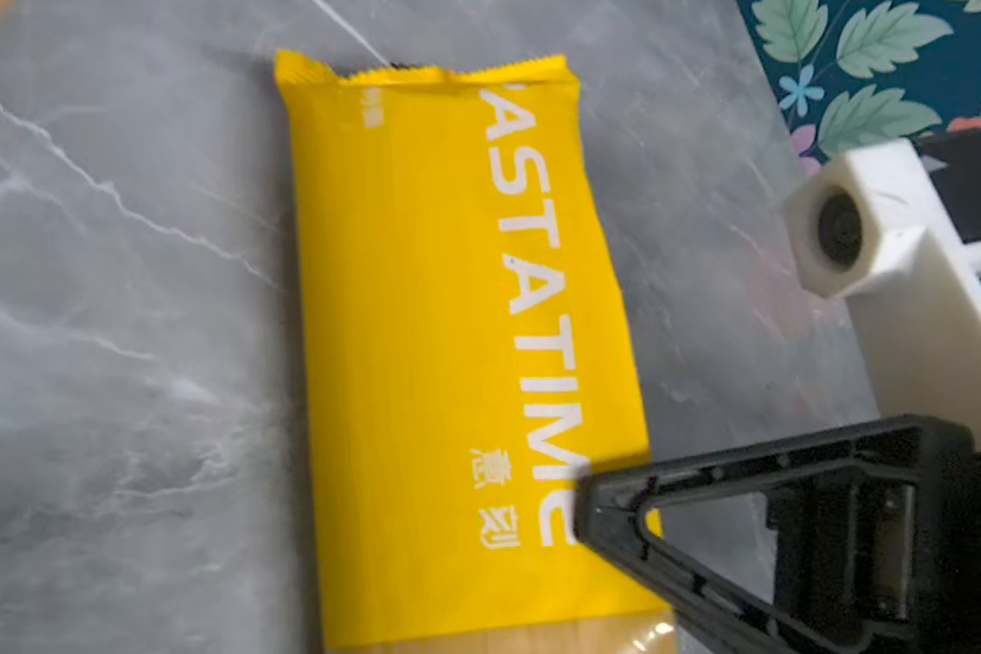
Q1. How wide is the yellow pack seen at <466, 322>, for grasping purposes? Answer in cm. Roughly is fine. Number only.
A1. 8

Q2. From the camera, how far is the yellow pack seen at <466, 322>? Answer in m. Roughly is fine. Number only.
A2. 0.19

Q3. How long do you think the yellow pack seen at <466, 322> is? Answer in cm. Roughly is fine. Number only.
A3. 13

